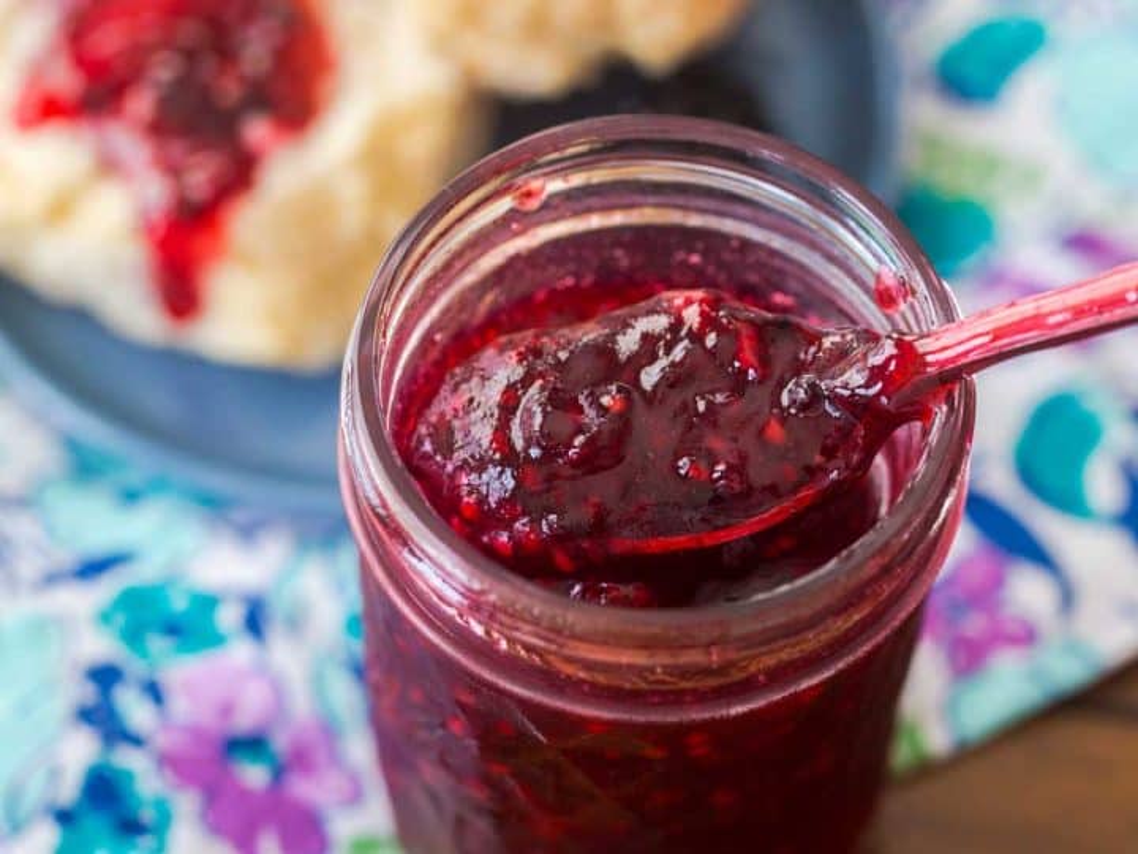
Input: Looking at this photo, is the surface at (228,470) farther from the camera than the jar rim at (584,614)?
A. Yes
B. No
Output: A.
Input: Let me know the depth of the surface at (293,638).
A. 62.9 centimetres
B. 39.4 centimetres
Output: B.
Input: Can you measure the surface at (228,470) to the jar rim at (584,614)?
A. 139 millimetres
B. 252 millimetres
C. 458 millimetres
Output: A.
